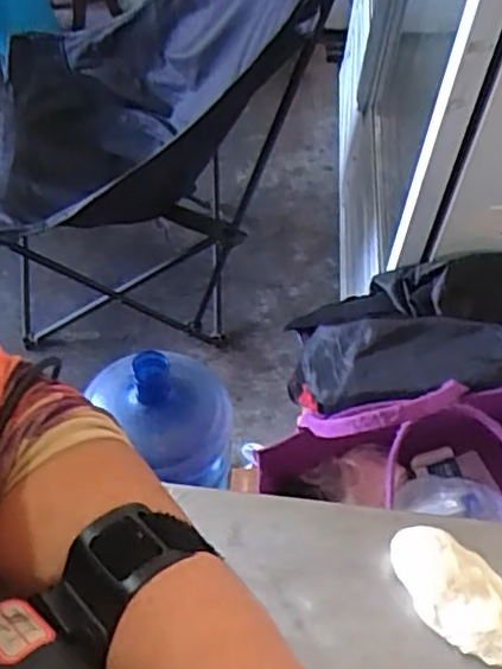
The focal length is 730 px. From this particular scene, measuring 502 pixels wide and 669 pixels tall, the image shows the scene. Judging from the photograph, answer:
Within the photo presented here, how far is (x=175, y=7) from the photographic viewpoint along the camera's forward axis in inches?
56.39

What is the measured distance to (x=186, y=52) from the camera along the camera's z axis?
1446 millimetres

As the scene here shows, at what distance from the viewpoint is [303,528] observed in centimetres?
53.1

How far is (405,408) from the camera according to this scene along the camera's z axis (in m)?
0.67

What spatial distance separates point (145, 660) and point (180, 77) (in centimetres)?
139.4

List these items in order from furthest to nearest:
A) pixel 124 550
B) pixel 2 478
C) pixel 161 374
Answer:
pixel 161 374 → pixel 2 478 → pixel 124 550

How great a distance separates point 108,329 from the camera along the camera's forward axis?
1602 mm

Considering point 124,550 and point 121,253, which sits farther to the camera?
point 121,253

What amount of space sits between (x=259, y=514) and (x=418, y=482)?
373 millimetres

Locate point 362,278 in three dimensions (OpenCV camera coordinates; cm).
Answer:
(26.0, -13.1, 172.1)

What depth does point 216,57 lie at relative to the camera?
141.7 cm

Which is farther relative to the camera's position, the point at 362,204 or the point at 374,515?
the point at 362,204

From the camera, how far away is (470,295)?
0.94 m

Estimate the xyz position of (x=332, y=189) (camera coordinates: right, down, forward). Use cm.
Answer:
(22.4, -40.1, 202.7)

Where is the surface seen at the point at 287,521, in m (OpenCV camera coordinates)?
(0.027, 0.137, 0.532)

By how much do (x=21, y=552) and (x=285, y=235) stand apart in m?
1.58

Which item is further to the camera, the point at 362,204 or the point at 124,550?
the point at 362,204

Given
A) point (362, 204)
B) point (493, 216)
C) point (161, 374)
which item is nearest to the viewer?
point (493, 216)

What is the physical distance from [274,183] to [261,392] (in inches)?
25.45

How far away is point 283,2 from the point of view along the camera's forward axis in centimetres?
129.1

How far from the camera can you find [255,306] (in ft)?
5.71

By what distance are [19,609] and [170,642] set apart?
0.06 metres

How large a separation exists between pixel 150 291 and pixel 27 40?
593mm
